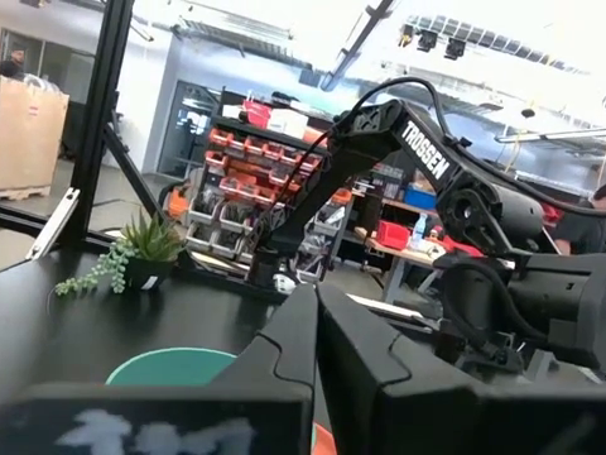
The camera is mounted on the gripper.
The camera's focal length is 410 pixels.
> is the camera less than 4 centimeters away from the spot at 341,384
No.
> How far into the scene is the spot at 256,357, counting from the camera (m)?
Approximately 0.06 meters.
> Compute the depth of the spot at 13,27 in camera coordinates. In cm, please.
Approximately 417 centimeters.
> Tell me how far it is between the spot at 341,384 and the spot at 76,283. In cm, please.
Approximately 58 centimeters.
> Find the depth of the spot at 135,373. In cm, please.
Approximately 31 centimeters.
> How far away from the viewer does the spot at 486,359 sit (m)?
Approximately 0.34 meters.
